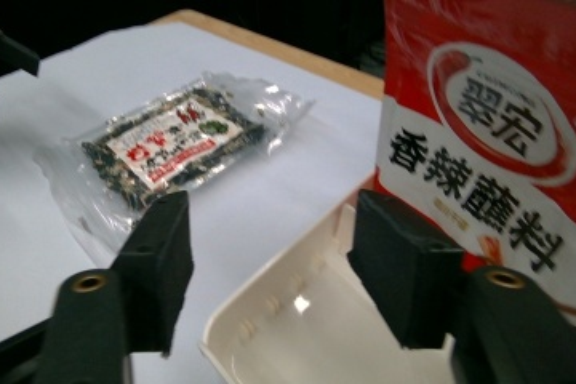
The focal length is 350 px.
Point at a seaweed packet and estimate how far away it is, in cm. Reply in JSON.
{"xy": [162, 148], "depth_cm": 37.1}
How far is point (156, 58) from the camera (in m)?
0.542
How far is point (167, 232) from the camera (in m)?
0.077
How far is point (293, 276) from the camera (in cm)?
25.6
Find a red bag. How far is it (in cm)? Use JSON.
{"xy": [482, 125], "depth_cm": 17.2}
